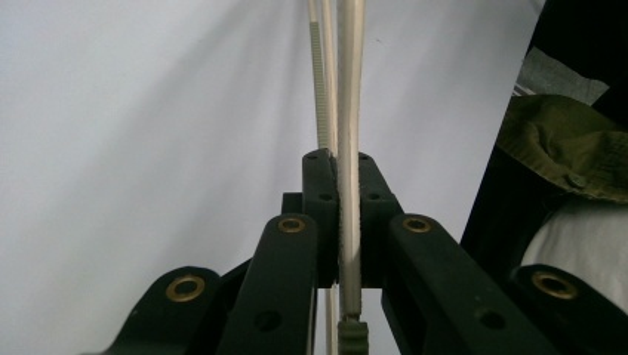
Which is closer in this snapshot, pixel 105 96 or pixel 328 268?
pixel 328 268

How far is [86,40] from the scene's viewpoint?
192 mm

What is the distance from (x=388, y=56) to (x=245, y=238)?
0.17 meters

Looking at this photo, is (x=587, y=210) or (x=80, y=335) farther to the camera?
(x=587, y=210)

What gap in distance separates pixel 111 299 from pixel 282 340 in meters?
0.14

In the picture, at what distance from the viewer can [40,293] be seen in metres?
0.15

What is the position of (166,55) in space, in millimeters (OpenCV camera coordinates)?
(-92, -77, 201)

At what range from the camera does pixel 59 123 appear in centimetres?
17.3

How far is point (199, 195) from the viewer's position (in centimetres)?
17.8

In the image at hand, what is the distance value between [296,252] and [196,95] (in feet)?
0.53

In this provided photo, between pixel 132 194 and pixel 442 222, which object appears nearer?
pixel 132 194

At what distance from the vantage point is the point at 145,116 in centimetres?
18.5

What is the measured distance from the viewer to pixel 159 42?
203 mm

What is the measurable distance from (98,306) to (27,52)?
0.489 feet

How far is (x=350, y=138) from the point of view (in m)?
0.08

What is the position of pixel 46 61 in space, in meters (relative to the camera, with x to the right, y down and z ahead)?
(-0.152, -0.066, 0.182)

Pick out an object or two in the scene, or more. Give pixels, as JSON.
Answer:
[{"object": "hanger", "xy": [350, 148]}]

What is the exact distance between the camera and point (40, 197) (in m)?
0.16
